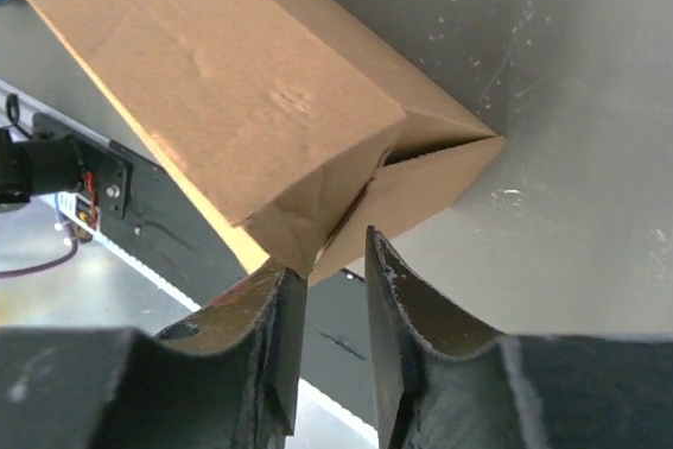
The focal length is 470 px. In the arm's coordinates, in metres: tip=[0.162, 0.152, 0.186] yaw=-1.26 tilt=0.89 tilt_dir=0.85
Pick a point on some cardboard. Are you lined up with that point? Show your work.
Cardboard: at (271, 103)
Spot straight below the gripper: (337, 239)
Gap right in the picture ~ 0.000 m
Gap up in the picture ~ 0.042 m
Picture right, in the arm's axes = (cos(yaw), sin(yaw)) = (cos(-1.26), sin(-1.26)) = (0.306, -0.952)
Picture up, in the arm's axes = (-sin(yaw), cos(yaw)) = (0.952, 0.306)
Move = gap right * picture right + gap up * picture up = 0.000 * (0.306, -0.952) + 0.042 * (0.952, 0.306) = (0.040, 0.013) m
Goal = tip + move = (0.162, 0.152) + (0.040, 0.013) = (0.202, 0.165) m
Length of the move = sqrt(0.040**2 + 0.013**2) = 0.042 m
Lined up (within 0.02 m)? 0.042 >= 0.02, so no
